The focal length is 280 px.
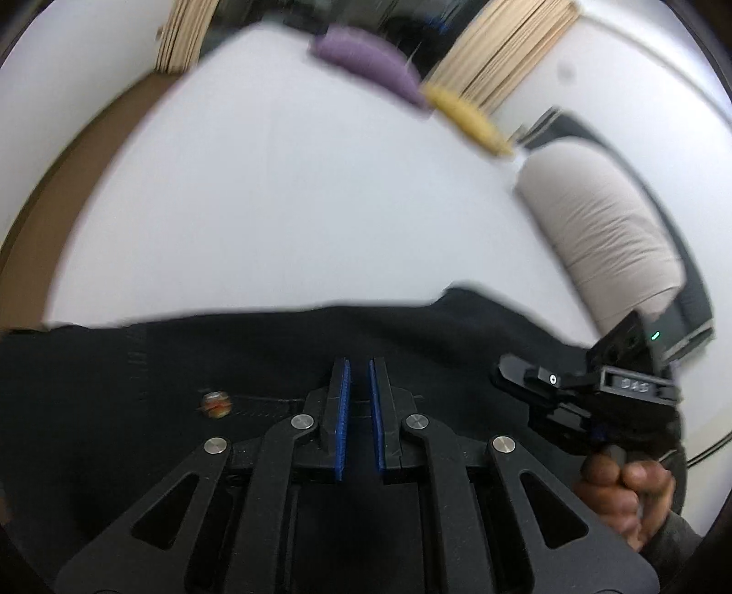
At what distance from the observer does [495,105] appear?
2320 mm

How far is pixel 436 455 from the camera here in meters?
0.063

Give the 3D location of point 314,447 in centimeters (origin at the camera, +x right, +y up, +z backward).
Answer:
(-1.4, -4.2, -7.2)

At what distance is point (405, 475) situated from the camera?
0.066 m

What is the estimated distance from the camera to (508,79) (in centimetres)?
200.7

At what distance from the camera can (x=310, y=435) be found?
2.93 inches

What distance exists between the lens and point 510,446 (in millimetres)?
64

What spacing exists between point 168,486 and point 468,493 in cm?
7.2

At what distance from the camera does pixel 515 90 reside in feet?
7.202

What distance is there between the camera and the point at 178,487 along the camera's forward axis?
4.7cm

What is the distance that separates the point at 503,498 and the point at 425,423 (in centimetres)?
3.3

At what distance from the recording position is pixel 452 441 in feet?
0.226

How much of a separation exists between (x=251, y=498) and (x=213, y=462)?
1.8 cm

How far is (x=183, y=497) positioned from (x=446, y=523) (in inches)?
2.47

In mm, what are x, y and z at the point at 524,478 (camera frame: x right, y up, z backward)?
(43, -47, -55)

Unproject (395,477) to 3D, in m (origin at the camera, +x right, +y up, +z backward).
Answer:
(0.009, -0.049, -0.066)

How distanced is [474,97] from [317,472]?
3.246 meters
